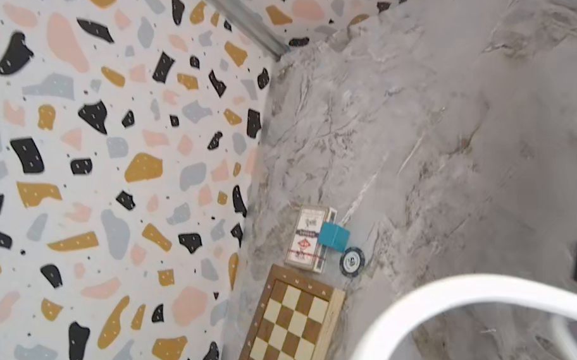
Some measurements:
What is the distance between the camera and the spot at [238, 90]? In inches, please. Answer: 31.5
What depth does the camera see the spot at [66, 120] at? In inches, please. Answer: 22.9
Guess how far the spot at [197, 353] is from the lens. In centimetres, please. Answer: 66.7
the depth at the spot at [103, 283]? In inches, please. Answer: 23.0
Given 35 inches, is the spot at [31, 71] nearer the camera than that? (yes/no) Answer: yes
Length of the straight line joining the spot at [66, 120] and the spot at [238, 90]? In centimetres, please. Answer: 29.9
